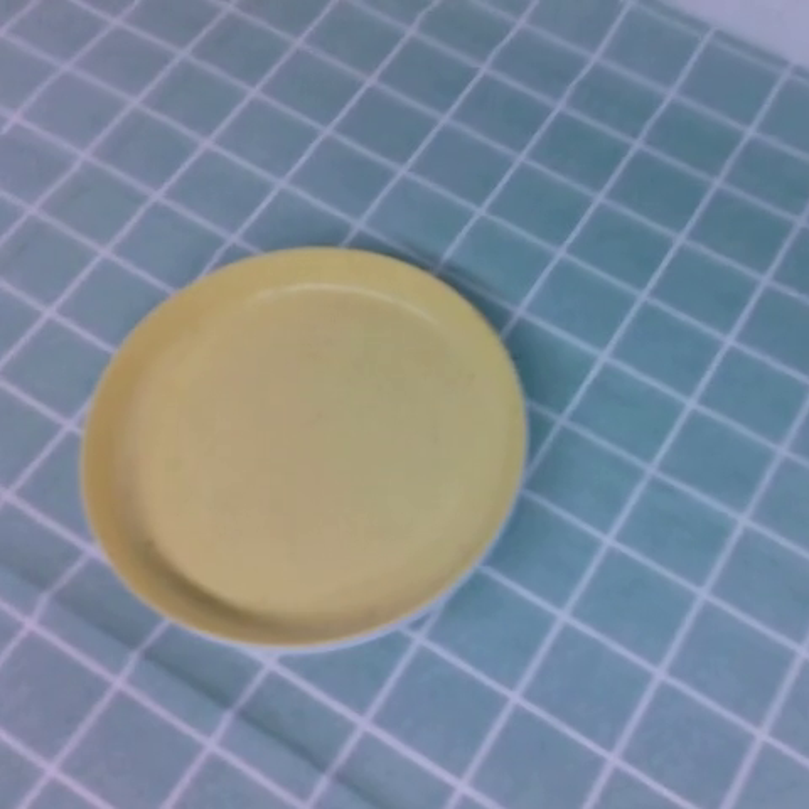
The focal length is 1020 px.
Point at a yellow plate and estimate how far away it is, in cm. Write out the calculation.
Location: (304, 440)
Edges: (84, 499), (520, 396)
Size in pixels = √((520 − 84)² + (499 − 396)²) = 448 px
Physical size ≈ 19.2 cm
Depth = focal length × physical size / size in pixels = 1020 × 19.2 / 448 = 43.7 cm
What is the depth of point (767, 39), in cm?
56.3
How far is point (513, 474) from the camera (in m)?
0.45
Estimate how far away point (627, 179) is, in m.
0.53
